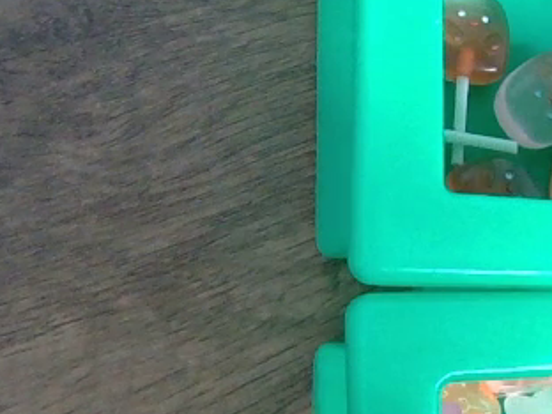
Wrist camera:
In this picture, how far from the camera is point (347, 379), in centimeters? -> 8.0
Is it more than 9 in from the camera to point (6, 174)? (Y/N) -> N
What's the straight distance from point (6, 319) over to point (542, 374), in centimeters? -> 10.8
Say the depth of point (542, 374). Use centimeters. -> 7.9
